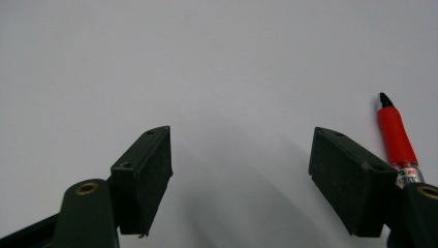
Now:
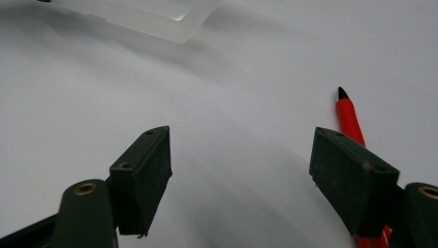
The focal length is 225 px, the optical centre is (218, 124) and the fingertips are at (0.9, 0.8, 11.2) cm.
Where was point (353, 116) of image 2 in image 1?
[400, 126]
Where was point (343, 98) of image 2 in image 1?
[386, 106]
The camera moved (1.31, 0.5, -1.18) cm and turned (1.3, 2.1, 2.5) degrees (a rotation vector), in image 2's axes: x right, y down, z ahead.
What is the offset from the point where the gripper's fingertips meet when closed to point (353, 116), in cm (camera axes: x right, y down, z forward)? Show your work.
In image 1: (400, 126)
Lens distortion: small
Without the rotation = (400, 126) rotated by (-1.3, -2.1, -2.5) degrees = (387, 123)
Shift in x = 387 - 353 = 34 px
Pixels from centre = 387 - 218 = 169 px
Depth = (focal length × move right - pixels from centre × move ahead) / shift = (225 × 1.31 - 169 × (-1.18)) / 34 = (294.75 - (-199.42)) / 34 = 494.17 / 34 = 14.5 cm
Right of the camera = (x - centre x) × depth / focal length = (353 - 218) × 14.5 / 225 = 8.7 cm
Down from the camera = (y - centre y) × depth / focal length = (116 - 124) × 14.5 / 225 = -0.5 cm
From the fingertips = (right, down, depth) - fingertips = (8.7, -0.5, 14.5) - (0.9, 0.8, 11.2) = (7.8, -1.3, 3.3) cm
Would closing now pinch that exact spot? no
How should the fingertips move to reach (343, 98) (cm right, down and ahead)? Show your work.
In image 1: (386, 106)
Lens distortion: small
Without the rotation = (386, 106) rotated by (-1.3, -2.1, -2.5) degrees = (372, 105)
Shift in x = 372 - 343 = 29 px
Pixels from centre = 372 - 218 = 154 px
Depth = (focal length × move right - pixels from centre × move ahead) / shift = (225 × 1.31 - 154 × (-1.18)) / 29 = (294.75 - (-181.72)) / 29 = 476.47 / 29 = 16.4 cm
Right of the camera = (x - centre x) × depth / focal length = (343 - 218) × 16.4 / 225 = 9.1 cm
Down from the camera = (y - centre y) × depth / focal length = (98 - 124) × 16.4 / 225 = -1.9 cm
From the fingertips = (right, down, depth) - fingertips = (9.1, -1.9, 16.4) - (0.9, 0.8, 11.2) = (8.2, -2.7, 5.2) cm
Would closing now pinch that exact spot? no
